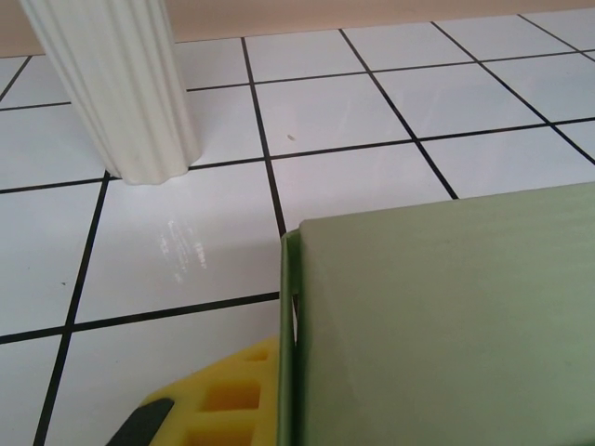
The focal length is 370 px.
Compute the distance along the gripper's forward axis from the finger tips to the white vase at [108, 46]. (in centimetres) 10.7
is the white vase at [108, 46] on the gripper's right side No.
